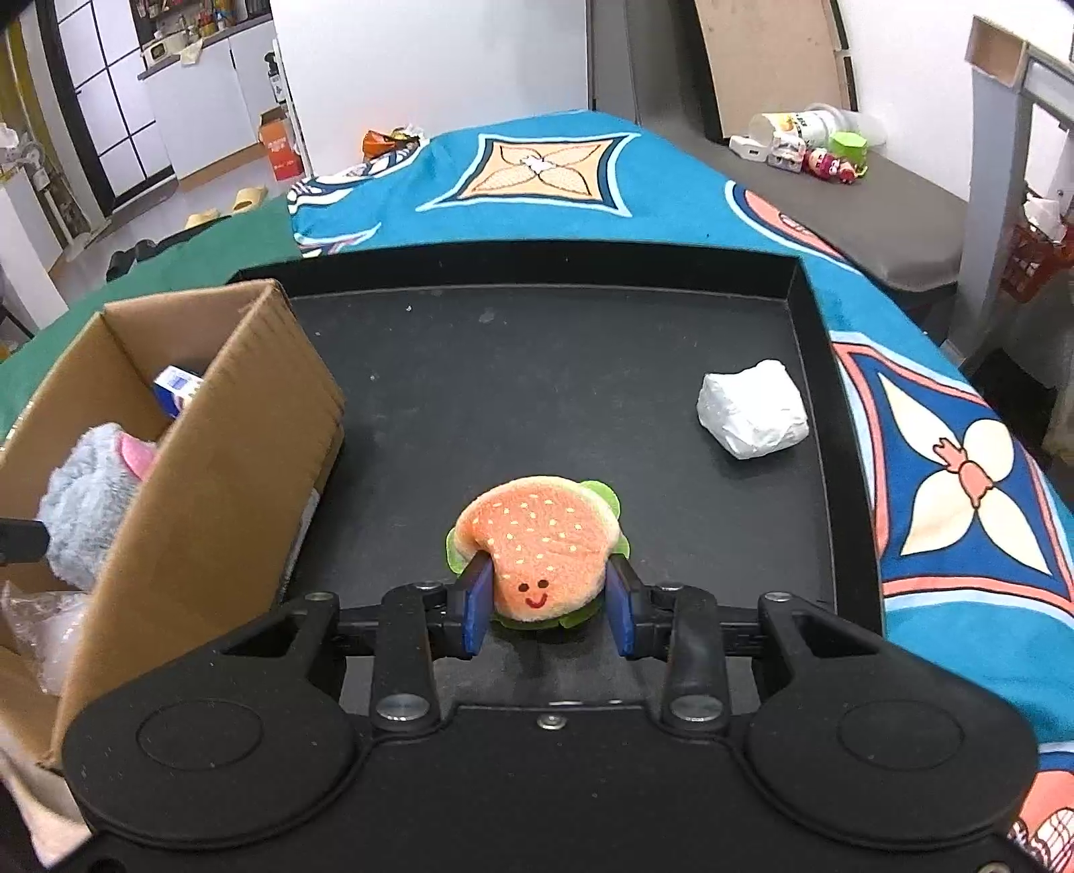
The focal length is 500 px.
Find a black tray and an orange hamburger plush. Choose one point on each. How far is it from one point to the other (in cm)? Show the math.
Black tray: at (482, 364), depth ≈ 27.3 cm
Orange hamburger plush: at (550, 532), depth ≈ 13.6 cm
Gap across the image ≈ 7.7 cm
Depth gap = 27.3 - 13.6 = 13.7 cm
Straight-line distance = sqrt(gap across the image^2 + depth gap^2) = sqrt(7.7^2 + 13.7^2) = 15.7 cm
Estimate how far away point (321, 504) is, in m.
0.227
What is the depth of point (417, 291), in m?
0.323
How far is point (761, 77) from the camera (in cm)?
54.0
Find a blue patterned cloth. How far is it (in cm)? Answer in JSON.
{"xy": [971, 532], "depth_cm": 18.8}
